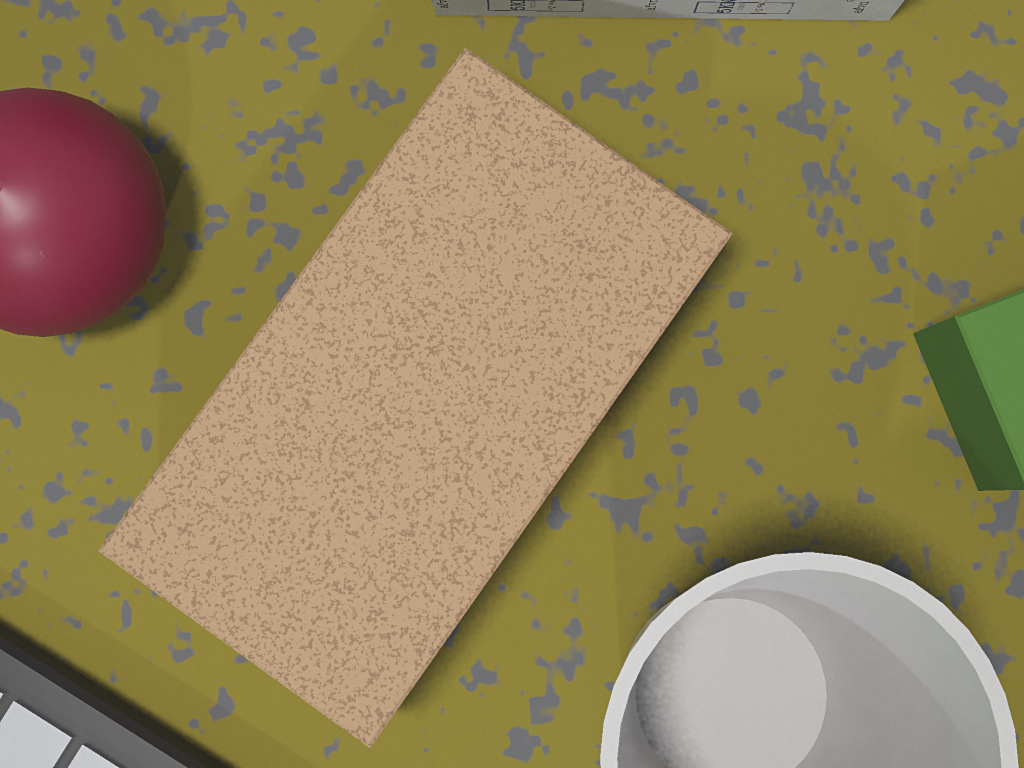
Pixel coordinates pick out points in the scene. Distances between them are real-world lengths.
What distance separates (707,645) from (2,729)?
0.167 meters

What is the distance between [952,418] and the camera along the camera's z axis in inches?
13.75

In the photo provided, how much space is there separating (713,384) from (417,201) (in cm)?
9.4

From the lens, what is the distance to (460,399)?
301 millimetres

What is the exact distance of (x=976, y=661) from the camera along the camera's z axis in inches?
10.05

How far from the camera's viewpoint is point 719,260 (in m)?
0.356

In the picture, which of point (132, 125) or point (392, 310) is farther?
point (132, 125)

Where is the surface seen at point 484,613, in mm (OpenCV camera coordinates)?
(-7, 56, 349)

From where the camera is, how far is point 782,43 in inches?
14.21

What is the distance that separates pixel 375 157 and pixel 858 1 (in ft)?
0.409

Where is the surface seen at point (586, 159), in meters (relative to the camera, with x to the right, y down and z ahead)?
(0.016, -0.048, 0.305)

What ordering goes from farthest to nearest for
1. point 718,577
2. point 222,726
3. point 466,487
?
1. point 222,726
2. point 466,487
3. point 718,577

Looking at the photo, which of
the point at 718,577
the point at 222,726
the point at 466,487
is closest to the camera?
the point at 718,577

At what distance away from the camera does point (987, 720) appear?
0.845ft

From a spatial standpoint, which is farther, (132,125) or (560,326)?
(132,125)

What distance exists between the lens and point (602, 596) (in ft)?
1.146

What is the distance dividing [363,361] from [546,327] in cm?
3.9

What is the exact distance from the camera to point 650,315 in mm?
302

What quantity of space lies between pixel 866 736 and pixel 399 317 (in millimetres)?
139

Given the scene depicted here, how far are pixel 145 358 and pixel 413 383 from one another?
8.8 centimetres

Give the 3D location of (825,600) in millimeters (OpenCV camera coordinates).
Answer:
(66, 45, 299)

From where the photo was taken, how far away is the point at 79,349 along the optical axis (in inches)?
13.95
